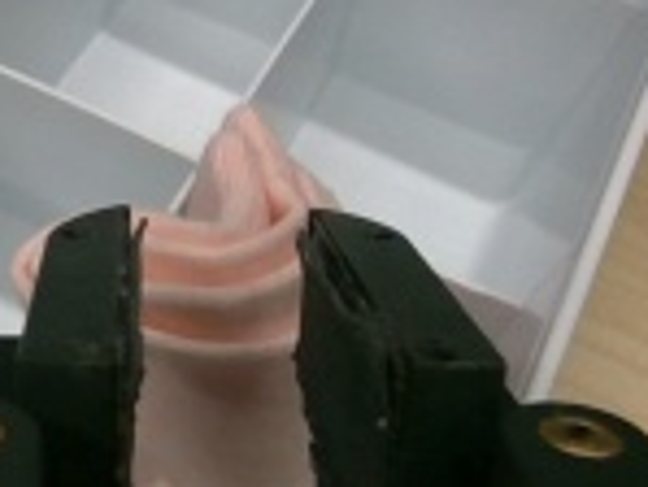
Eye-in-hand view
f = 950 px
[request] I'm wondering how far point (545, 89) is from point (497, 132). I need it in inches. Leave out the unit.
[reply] 0.8
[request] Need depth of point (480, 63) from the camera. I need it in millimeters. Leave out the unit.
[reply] 229
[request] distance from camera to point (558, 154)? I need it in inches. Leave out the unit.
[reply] 8.6
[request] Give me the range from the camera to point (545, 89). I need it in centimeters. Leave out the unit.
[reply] 22.4
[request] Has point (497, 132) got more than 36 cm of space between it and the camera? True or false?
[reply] false
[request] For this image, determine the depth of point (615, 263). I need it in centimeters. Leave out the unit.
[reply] 24.4
